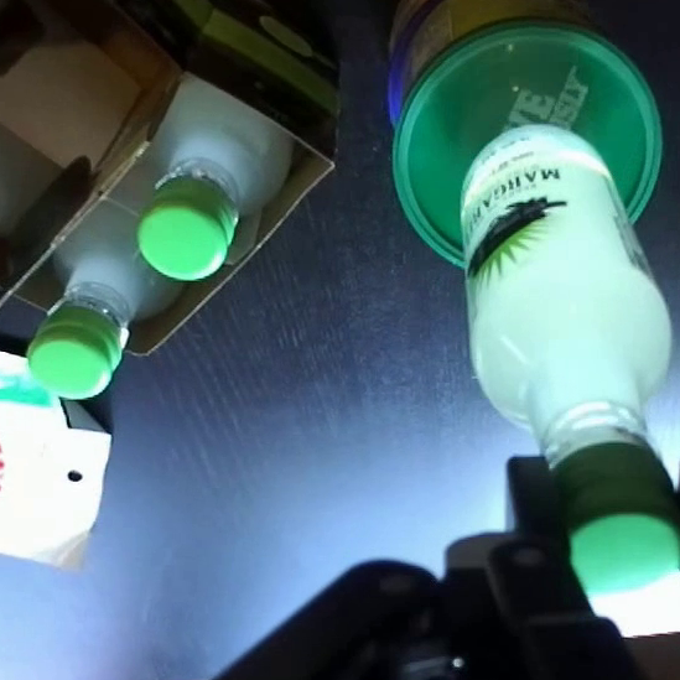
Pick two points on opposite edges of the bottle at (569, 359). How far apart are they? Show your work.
True size ≈ 4.5 cm
Edge pixels: (473, 367), (669, 352)
Apparent size = √((669 − 473)² + (367 − 352)²) = 197 px
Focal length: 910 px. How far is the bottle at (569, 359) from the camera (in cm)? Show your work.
Distance from the camera = focal length × true size / apparent size = 910 × 4.5 / 197 = 20.8 cm
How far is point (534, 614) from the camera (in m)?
0.111
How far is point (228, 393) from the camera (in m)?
0.498
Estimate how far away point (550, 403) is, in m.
0.188
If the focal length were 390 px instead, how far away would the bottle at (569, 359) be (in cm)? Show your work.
Distance from the camera = focal length × true size / apparent size = 390 × 4.5 / 197 = 8.9 cm
